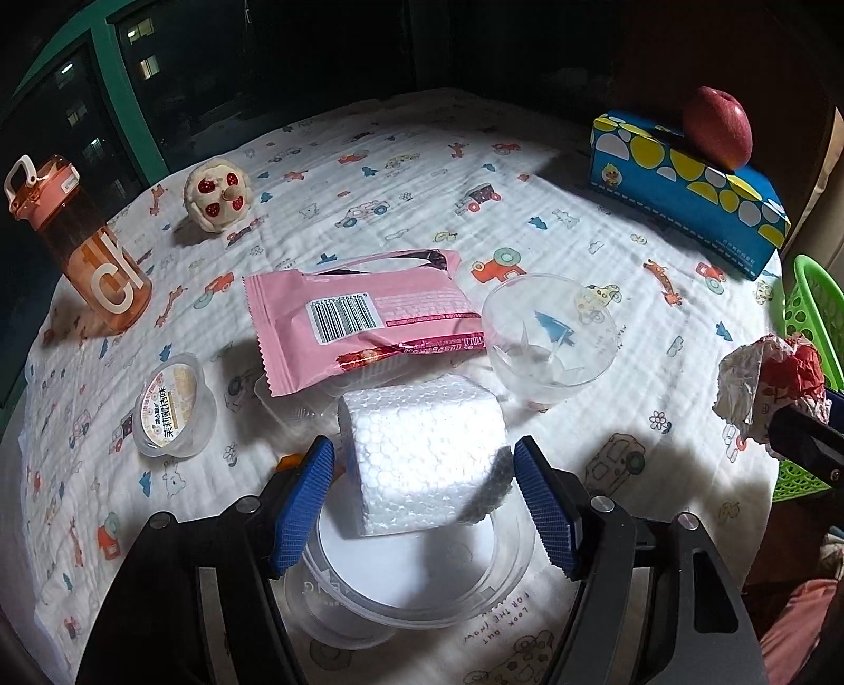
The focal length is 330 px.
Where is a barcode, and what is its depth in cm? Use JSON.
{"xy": [358, 321], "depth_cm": 14.1}
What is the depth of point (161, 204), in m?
0.339
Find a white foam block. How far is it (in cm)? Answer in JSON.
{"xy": [422, 453], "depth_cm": 10.9}
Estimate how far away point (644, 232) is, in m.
0.236
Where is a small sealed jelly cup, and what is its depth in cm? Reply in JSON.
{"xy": [176, 405], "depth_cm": 16.2}
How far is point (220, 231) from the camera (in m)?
0.299
